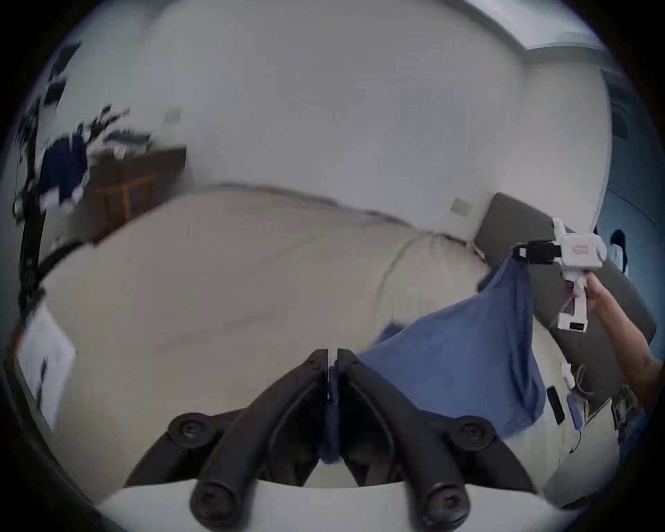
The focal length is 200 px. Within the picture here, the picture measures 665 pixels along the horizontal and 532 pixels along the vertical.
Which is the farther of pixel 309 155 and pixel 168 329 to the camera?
pixel 309 155

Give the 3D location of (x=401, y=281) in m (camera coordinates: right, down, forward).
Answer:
(0.226, 0.049, 0.624)

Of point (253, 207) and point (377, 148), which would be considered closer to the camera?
point (253, 207)

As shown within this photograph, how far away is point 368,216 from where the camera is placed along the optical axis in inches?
45.60

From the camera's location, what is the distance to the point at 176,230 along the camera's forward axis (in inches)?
21.45

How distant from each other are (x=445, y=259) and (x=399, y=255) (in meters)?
0.333

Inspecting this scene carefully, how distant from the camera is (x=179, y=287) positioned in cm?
36.8

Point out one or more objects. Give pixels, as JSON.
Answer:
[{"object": "brown wooden desk", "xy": [145, 174]}, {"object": "black stand", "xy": [29, 222]}]

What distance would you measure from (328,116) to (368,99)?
260 mm

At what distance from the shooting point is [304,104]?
888 millimetres

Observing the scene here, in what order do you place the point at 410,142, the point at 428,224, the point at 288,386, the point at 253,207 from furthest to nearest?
the point at 428,224, the point at 410,142, the point at 253,207, the point at 288,386

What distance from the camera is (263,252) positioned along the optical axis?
0.567m

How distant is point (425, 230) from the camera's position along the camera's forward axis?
1321mm

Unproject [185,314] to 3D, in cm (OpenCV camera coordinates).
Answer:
(-29.9, 9.7, 32.1)

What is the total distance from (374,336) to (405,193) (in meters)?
1.075

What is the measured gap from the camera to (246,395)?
0.795ft

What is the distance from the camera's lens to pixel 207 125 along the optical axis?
2.962 feet

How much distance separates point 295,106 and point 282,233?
33.17 inches
